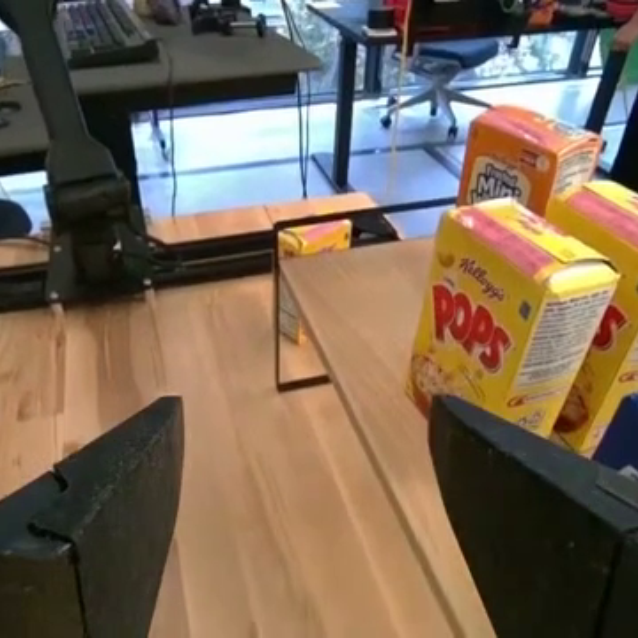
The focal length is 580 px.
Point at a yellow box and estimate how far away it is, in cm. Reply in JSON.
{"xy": [521, 284], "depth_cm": 23.9}
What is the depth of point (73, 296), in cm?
67.0
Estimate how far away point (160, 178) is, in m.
2.857
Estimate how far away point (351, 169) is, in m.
2.958
